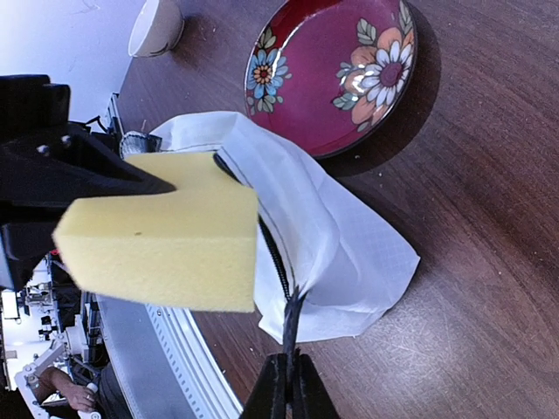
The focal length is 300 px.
Question: Depth estimate for the point at (76, 297), please. I need it in millimeters.
Answer: 2915 millimeters

Question: camera to the point at (172, 162) distance pls
I need it in millimeters.
Answer: 132 millimeters

Question: What's the depth of the point at (314, 283) in this frame? I need it in millimeters.
Answer: 96 millimeters

Question: Could you estimate how much farther the point at (66, 288) is from the camera than the point at (299, 289)? I need it in millimeters.
Answer: 2754 millimeters

Question: Find the depth of the point at (483, 271). I need it in millimeters.
Answer: 140 millimeters

Question: Is it more than 170 millimeters from the camera to the point at (194, 396)? Answer yes or no.
Answer: Yes

